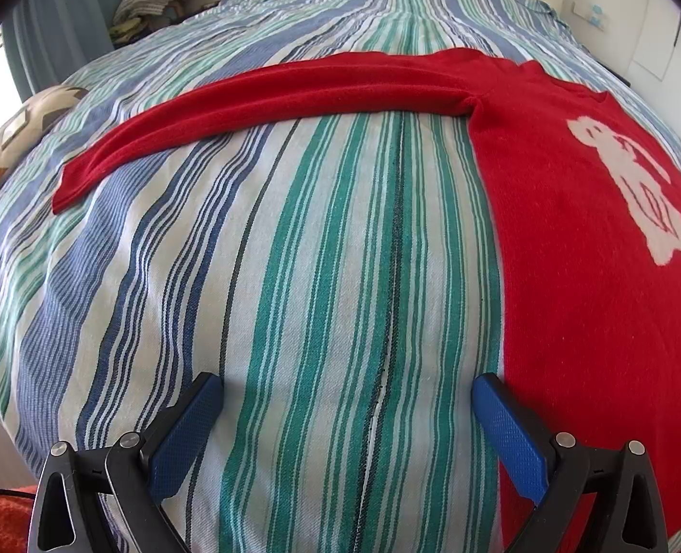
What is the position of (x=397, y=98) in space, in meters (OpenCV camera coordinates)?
(0.036, -0.115, 0.164)

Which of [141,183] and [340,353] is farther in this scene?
[141,183]

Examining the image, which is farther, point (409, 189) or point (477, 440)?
point (409, 189)

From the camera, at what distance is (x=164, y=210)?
0.415 feet

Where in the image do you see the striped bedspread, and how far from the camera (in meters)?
[332,270], 0.107 meters

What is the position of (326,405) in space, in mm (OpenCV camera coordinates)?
(-4, 39, 84)

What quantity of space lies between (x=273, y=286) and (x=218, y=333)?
2.6 cm

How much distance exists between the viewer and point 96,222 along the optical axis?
127 mm

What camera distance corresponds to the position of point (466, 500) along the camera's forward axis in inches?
2.63

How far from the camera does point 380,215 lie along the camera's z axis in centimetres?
12.1

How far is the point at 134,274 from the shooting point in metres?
0.108

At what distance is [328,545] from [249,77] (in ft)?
0.832

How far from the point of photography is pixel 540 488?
1.77 inches

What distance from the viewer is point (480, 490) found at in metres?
0.068

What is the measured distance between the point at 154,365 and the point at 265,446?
0.166 feet

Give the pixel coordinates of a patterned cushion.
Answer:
(26, 131)

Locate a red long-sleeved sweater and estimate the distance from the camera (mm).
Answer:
(589, 270), 100 mm

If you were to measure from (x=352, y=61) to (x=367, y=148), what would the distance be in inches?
4.60

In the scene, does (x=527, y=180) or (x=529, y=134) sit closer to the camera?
(x=527, y=180)

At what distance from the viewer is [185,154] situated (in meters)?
0.149
